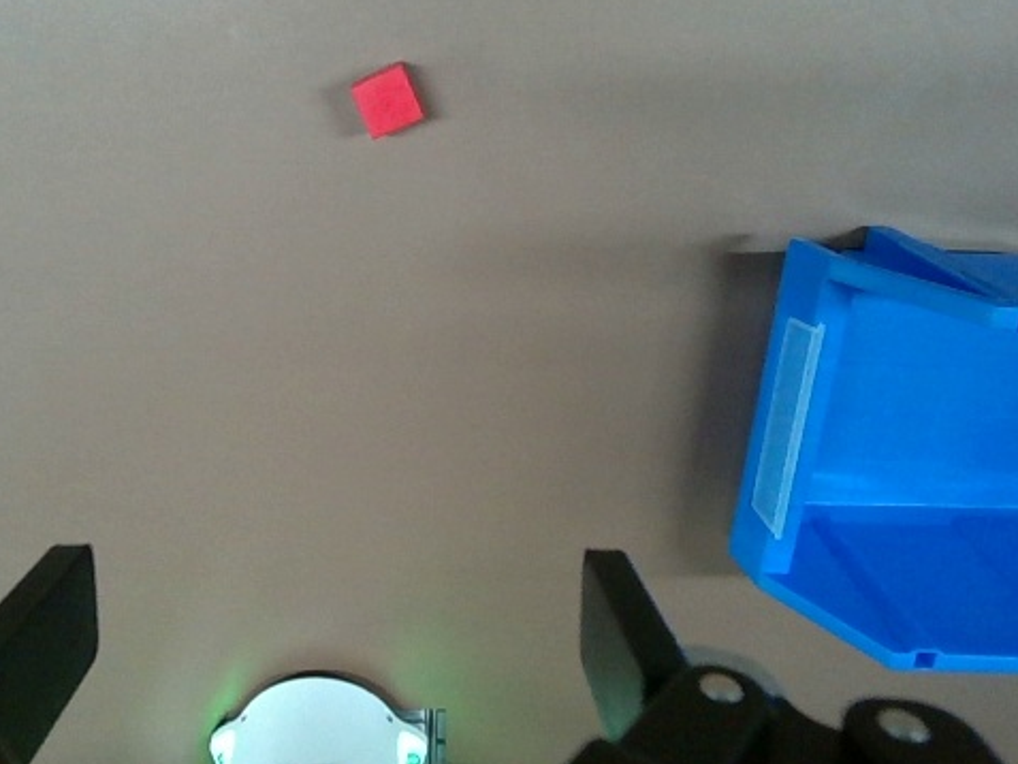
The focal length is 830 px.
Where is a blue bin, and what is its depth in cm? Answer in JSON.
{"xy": [905, 500], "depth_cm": 61.9}
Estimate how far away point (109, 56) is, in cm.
52.5
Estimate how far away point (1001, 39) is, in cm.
50.6
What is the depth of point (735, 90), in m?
0.520
